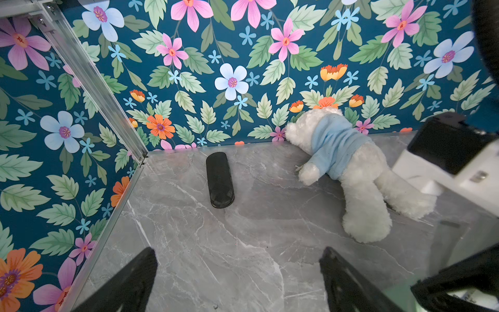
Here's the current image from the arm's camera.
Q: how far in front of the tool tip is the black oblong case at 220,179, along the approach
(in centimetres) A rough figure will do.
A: About 30 centimetres along the axis.
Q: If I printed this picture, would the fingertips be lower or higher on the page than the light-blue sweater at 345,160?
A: The fingertips are lower in the picture.
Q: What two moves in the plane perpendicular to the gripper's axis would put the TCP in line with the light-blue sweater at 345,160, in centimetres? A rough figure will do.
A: Go 21 centimetres to the right and 8 centimetres down.
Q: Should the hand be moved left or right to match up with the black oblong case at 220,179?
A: Going by the photo, left.
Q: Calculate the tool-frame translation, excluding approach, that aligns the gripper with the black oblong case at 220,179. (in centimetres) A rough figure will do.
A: Aligning the claw with the black oblong case at 220,179 in gripper coordinates takes 5 centimetres to the left and 15 centimetres down.
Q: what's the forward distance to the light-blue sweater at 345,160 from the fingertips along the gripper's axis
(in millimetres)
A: About 247 millimetres, forward only.
